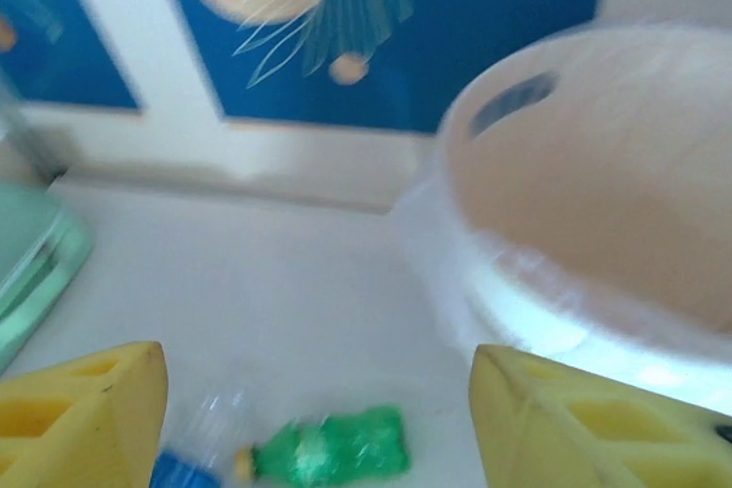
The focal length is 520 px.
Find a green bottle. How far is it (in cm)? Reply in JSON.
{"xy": [337, 452], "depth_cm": 44.5}
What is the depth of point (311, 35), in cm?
53.2
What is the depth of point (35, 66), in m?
0.727
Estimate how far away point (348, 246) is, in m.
0.662
